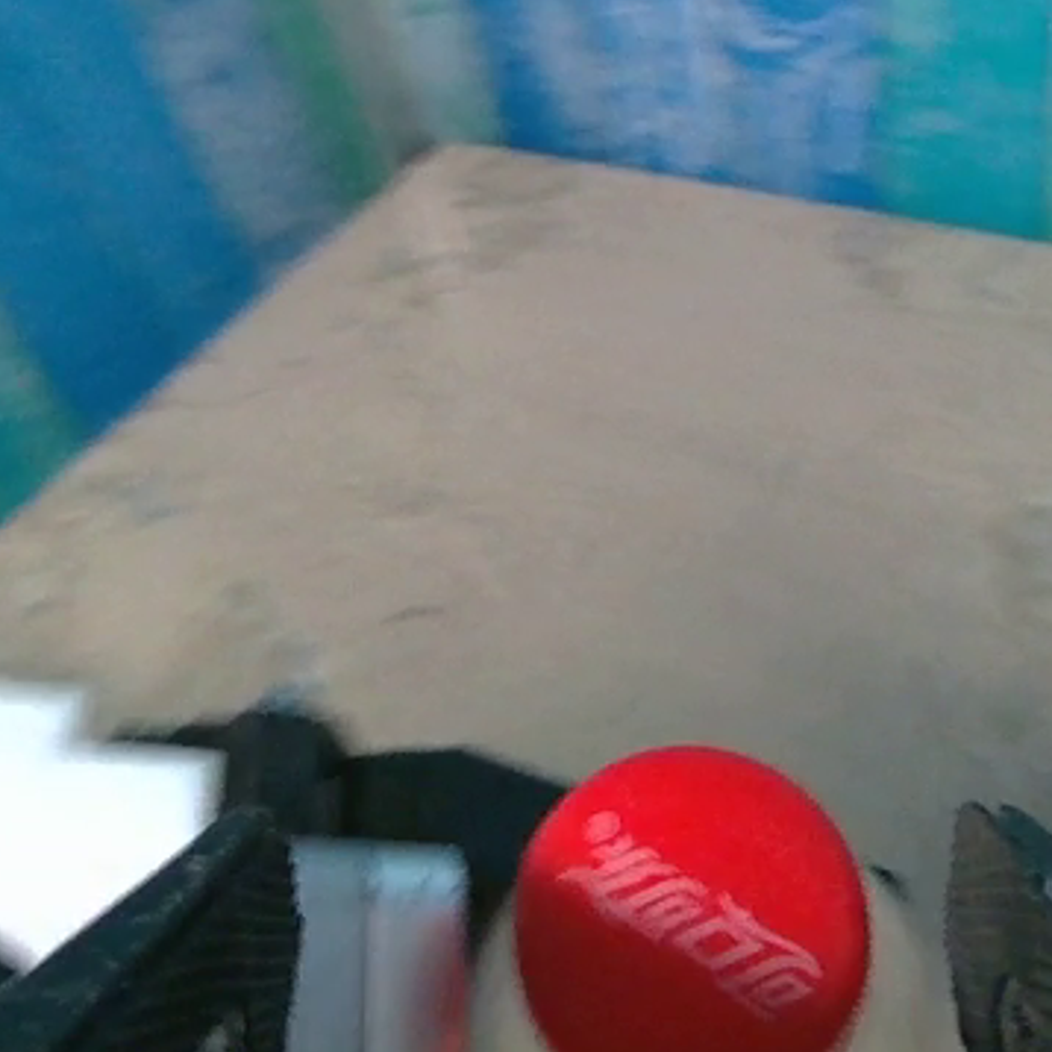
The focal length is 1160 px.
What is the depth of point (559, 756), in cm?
44.8
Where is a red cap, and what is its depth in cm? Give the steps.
Position in the image: (694, 894)
Endpoints: (515, 943), (868, 943)
Size in the image = 868 - 515 = 353 px
Real size ≈ 2.8 cm
Depth = focal length · real size / size in the image = 1160 · 2.8 / 353 = 9.2 cm
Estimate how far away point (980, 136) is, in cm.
60.0
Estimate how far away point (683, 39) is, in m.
0.67
